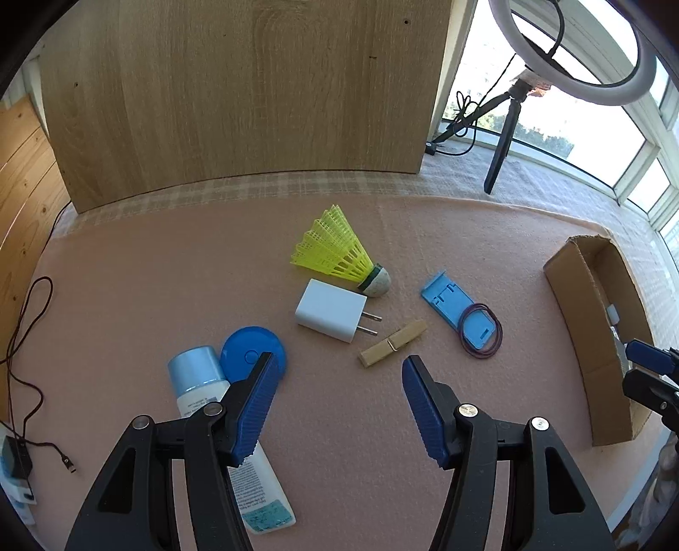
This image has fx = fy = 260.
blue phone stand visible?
yes
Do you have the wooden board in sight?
yes
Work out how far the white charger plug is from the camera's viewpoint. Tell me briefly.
The camera is separated from the white charger plug by 19.3 cm.
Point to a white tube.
(259, 489)
